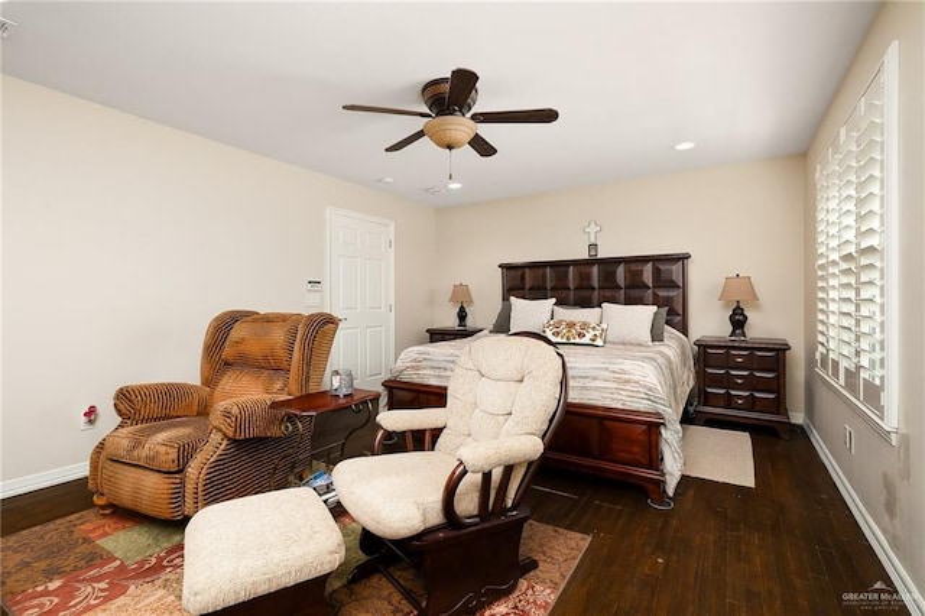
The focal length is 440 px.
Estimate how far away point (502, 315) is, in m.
4.867
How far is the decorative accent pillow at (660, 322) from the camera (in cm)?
410.4
